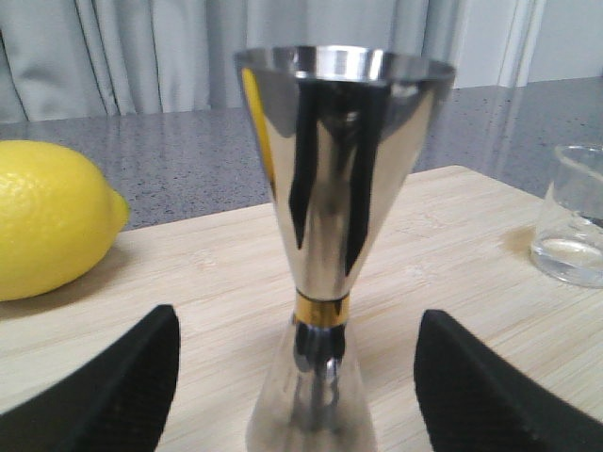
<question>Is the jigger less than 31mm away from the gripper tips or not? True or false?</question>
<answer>false</answer>
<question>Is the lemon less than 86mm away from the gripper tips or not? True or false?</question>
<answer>false</answer>
